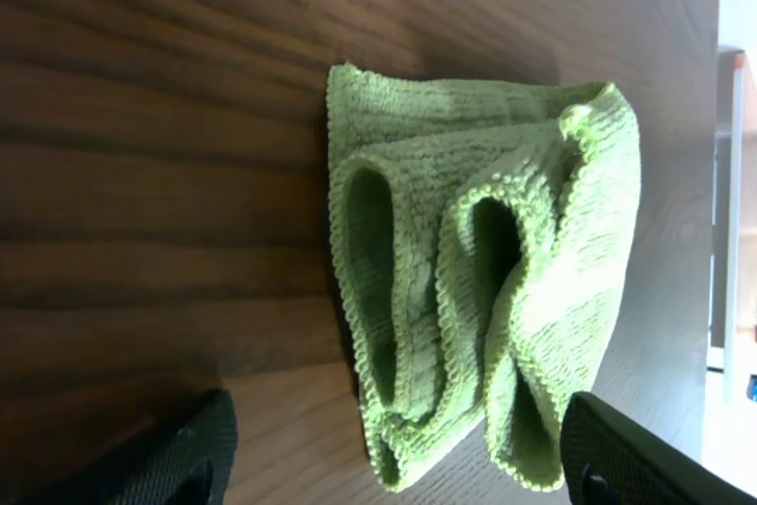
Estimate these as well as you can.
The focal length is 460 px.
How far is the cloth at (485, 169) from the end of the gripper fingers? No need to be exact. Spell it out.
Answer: six centimetres
